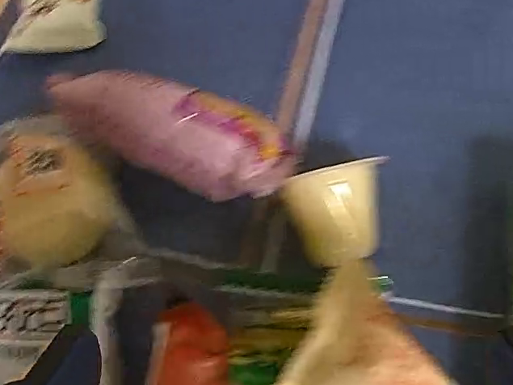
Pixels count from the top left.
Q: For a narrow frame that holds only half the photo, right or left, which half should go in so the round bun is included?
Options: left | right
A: left
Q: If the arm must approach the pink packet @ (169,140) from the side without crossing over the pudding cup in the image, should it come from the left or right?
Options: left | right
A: left
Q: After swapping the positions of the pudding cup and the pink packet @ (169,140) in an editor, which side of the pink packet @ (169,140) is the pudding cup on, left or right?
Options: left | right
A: left
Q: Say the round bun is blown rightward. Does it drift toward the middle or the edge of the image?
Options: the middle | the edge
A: the middle
